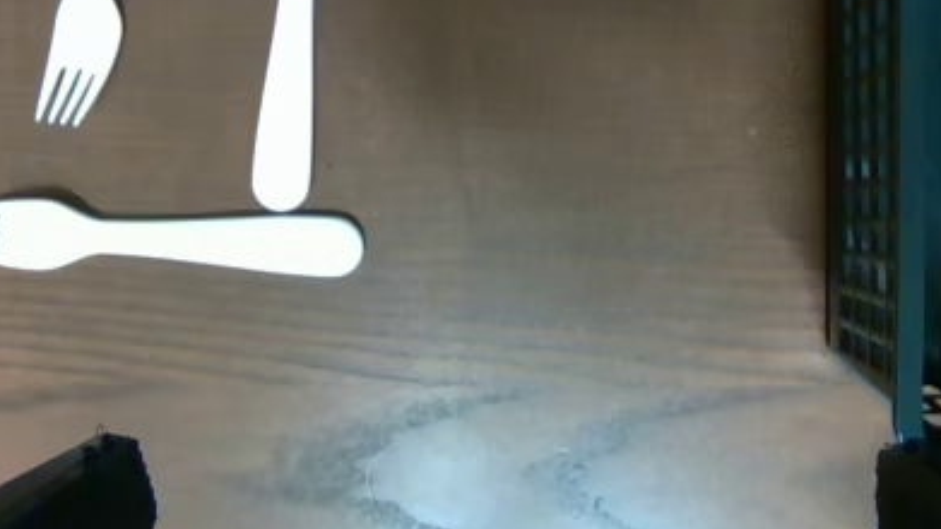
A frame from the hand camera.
What's the sideways correction so the jaws line up with the white handle seen at 306,246? Left 7.4cm
need to line the fingers up with the white plastic fork seen at 18,234, which way, left or right? Left
Is the gripper going to be short of the white plastic fork seen at 18,234 even after moving 14cm in the direction it points? Yes
how much further does the gripper need to advance to be level with the white handle seen at 306,246 19.2cm
